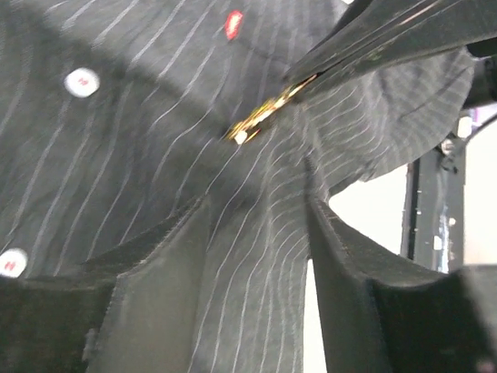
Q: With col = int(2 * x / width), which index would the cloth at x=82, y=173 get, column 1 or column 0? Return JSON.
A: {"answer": "column 0"}
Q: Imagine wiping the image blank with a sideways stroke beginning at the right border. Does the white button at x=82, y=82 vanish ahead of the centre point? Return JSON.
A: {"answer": "no"}
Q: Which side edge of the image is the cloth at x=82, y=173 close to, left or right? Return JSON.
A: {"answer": "left"}
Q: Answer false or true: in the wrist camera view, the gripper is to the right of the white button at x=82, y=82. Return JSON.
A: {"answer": "true"}
